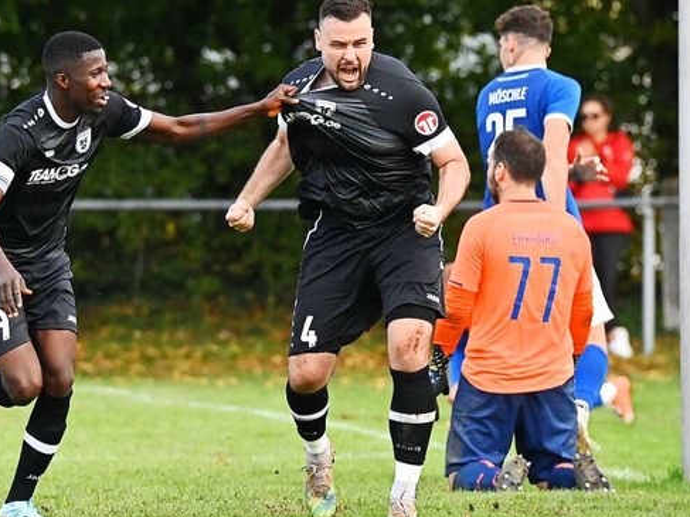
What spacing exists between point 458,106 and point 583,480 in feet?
79.3

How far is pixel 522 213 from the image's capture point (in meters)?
16.8

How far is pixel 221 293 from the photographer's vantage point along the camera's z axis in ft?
133

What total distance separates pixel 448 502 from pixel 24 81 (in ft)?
82.2

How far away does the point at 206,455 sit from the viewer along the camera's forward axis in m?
20.9

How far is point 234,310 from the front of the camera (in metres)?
40.1

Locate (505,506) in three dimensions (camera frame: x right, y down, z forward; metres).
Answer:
(0.74, 1.14, 15.16)

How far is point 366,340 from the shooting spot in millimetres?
36879

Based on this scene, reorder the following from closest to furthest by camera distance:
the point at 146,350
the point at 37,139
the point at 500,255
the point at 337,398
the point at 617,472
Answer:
the point at 37,139 < the point at 500,255 < the point at 617,472 < the point at 337,398 < the point at 146,350

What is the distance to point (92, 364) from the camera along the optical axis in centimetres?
3315

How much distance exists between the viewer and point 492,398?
16963 mm

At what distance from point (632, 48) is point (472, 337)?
25138 mm

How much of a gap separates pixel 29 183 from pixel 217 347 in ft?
71.4

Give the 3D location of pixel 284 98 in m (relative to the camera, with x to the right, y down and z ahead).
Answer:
(-0.27, -0.71, 14.59)

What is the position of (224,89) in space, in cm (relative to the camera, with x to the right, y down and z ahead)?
(-150, -210, 4102)

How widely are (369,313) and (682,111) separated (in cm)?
335

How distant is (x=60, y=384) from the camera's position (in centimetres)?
1434

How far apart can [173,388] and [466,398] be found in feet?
41.7

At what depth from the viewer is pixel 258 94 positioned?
40.7 m

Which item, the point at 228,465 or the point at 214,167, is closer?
the point at 228,465

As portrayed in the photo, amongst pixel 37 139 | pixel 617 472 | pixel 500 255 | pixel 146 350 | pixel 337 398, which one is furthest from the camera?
pixel 146 350

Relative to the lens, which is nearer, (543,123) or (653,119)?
(543,123)

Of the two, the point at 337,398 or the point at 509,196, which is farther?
the point at 337,398
